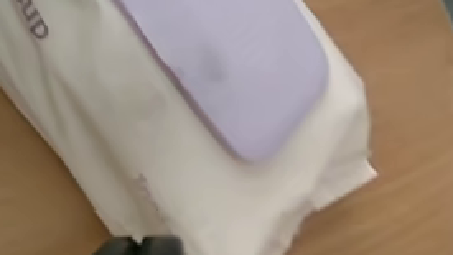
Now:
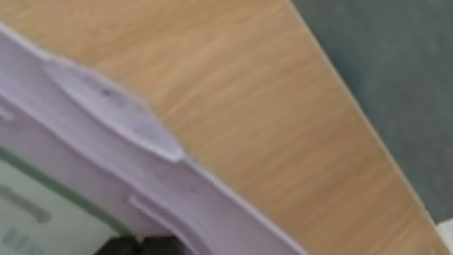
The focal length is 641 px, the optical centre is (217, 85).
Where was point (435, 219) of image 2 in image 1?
out of view
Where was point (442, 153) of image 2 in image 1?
out of view
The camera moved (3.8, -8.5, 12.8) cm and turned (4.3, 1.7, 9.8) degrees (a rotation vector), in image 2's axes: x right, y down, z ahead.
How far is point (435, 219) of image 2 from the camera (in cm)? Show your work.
In image 1: out of view, so can't triangulate
Estimated depth ≈ 27.8 cm
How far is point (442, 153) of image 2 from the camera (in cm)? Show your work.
In image 1: out of view, so can't triangulate
Estimated depth ≈ 26.6 cm
